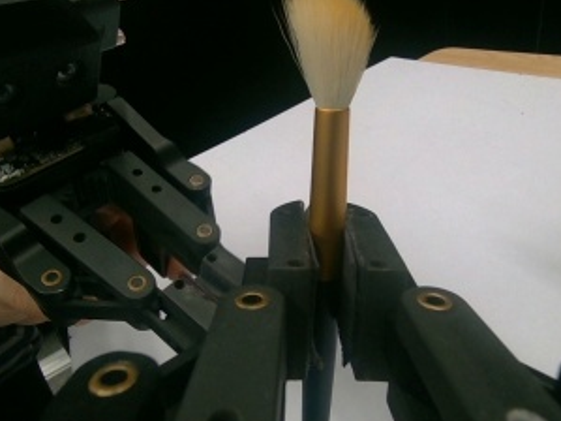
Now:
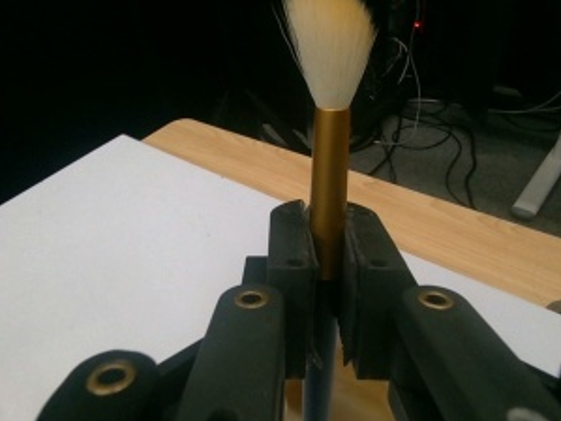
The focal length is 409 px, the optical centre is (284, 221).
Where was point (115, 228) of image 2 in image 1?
[411, 114]
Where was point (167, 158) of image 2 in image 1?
[449, 67]
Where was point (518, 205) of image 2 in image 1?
out of view
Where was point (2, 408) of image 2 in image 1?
hidden
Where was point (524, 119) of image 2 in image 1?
out of view
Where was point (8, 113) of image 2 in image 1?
[260, 72]
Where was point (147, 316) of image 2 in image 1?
[474, 168]
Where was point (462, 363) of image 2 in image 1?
on the gripper
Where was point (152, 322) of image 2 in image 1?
[482, 172]
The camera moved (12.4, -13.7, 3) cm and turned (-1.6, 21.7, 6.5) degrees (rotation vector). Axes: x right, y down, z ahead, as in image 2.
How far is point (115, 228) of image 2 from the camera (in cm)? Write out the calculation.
Same point in image 1: (411, 114)
Lens distortion: small
Corrected for the turn = (411, 114) rotated by (1.6, -21.7, -6.5) degrees = (240, 101)
Shift in y = 101 - 228 = -127 px
Pixels from centre = 101 - 221 = -120 px
Depth = (focal length * move down - pixels from centre * move ahead) / shift = (409 * (-13.7) - (-120) * 3) / (-127) = (-5603.3 - (-360)) / (-127) = -5243.3 / (-127) = 41.3 cm
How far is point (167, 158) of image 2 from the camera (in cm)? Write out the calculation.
Same point in image 1: (449, 67)
Lens distortion: small
Corrected for the turn = (449, 67) rotated by (1.6, -21.7, -6.5) degrees = (269, 56)
Shift in x = 269 - 167 = 102 px
Pixels from centre = 269 - 284 = -15 px
Depth = (focal length * move right - pixels from centre * move ahead) / shift = (409 * 12.4 - (-15) * 3) / 102 = (5071.6 - (-45)) / 102 = 5116.6 / 102 = 50.2 cm
